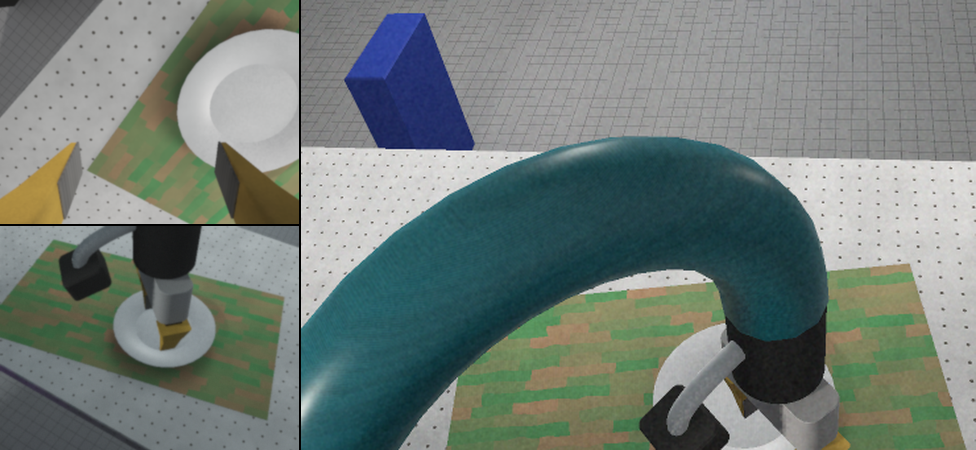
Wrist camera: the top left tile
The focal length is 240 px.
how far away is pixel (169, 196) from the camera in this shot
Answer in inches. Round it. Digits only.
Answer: 14
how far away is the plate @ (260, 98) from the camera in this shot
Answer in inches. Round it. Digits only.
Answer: 11
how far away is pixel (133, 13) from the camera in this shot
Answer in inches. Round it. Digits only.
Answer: 9
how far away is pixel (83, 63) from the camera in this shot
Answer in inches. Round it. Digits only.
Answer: 10
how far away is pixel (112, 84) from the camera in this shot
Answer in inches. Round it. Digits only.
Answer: 11
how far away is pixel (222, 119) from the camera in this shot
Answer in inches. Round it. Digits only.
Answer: 11
